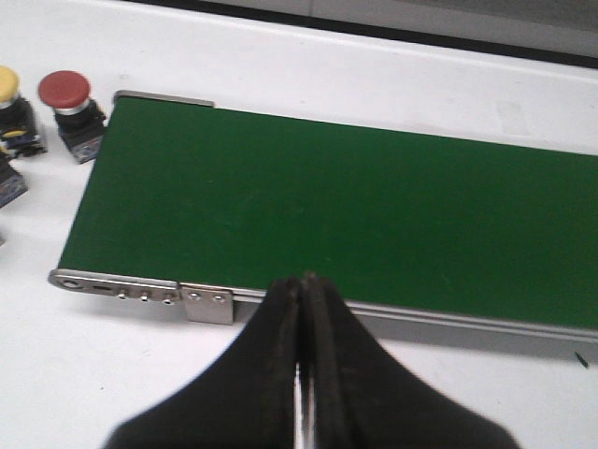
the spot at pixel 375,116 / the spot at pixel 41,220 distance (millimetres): 322
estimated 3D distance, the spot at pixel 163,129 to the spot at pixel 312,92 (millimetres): 188
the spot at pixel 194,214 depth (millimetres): 317
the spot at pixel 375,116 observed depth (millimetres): 476
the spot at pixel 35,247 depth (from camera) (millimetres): 362
